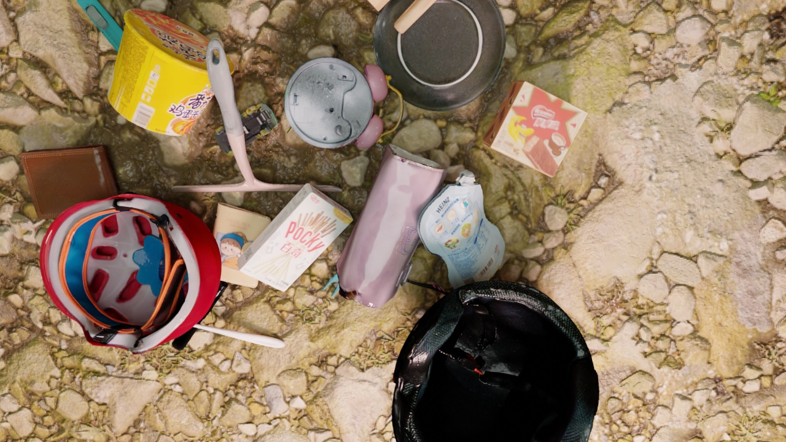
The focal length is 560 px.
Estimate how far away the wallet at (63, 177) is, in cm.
80.9
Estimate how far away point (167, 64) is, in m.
0.667
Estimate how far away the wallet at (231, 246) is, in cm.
83.0
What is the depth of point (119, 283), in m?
0.709
